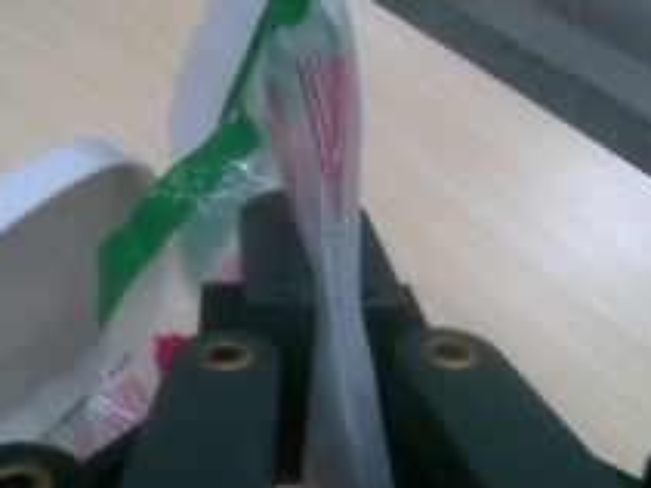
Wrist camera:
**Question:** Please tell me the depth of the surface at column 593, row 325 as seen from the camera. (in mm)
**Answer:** 367 millimeters

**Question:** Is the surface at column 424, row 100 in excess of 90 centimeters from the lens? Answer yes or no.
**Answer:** no

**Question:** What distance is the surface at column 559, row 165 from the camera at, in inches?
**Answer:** 17.2 inches

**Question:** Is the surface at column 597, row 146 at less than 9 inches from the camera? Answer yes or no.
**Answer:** no

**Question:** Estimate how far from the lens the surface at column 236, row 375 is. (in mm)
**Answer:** 68 millimeters

